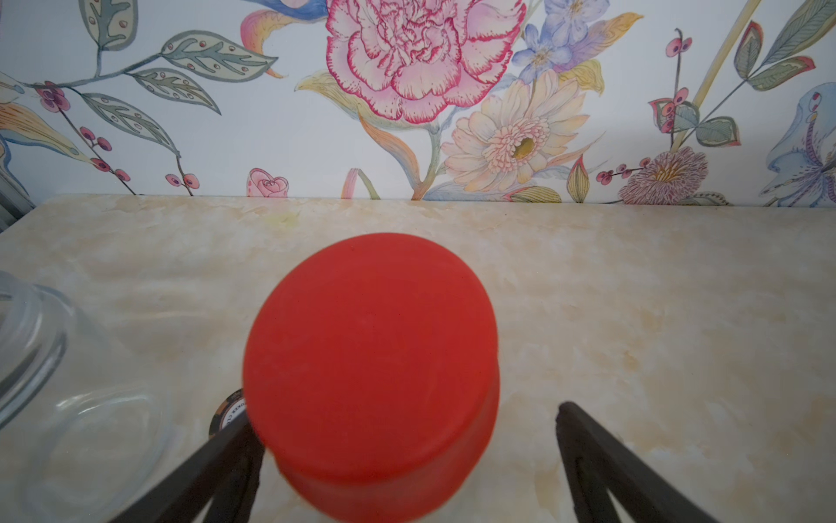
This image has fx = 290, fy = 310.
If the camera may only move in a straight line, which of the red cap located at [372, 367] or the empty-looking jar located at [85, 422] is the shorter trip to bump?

the red cap

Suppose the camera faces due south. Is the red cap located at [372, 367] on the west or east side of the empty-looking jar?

west

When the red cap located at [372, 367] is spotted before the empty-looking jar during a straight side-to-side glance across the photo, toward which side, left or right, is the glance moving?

left

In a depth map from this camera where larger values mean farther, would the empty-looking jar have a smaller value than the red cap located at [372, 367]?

no

